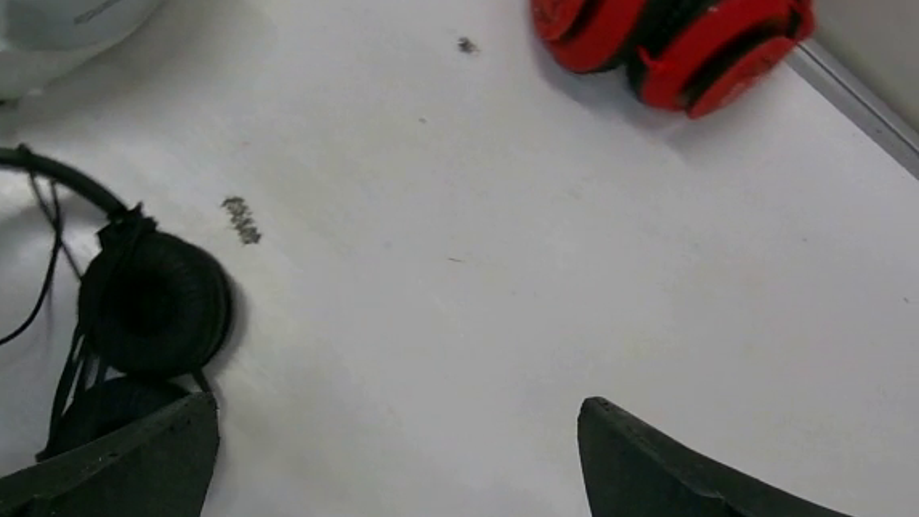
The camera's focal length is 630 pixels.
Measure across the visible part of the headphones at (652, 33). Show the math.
Actual span ≈ 16.0 cm
Edge pixels: (538, 33), (810, 33)
Span in pixels = 810 - 538 = 272 px
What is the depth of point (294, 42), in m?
0.35
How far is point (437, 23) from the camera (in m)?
0.37
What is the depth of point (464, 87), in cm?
36.9
